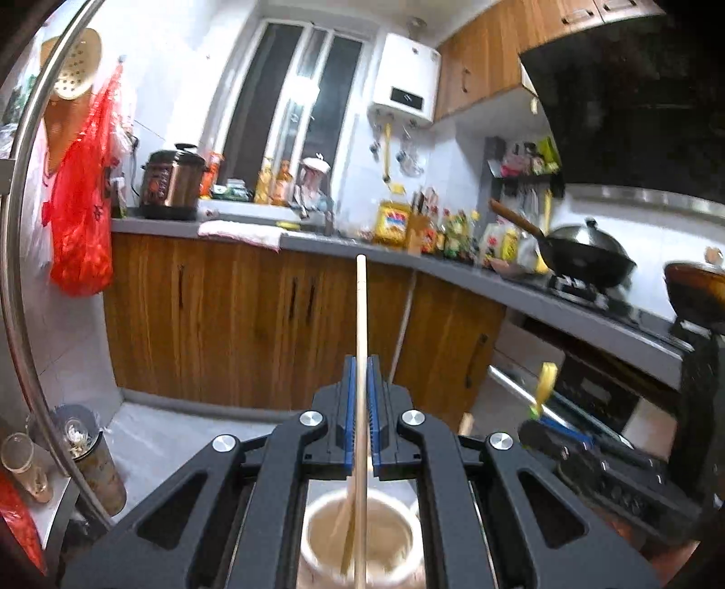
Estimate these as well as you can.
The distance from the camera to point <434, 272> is eighty-seven centimetres.
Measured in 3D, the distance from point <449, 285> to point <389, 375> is fifty centimetres.
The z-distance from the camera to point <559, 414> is forty centimetres.
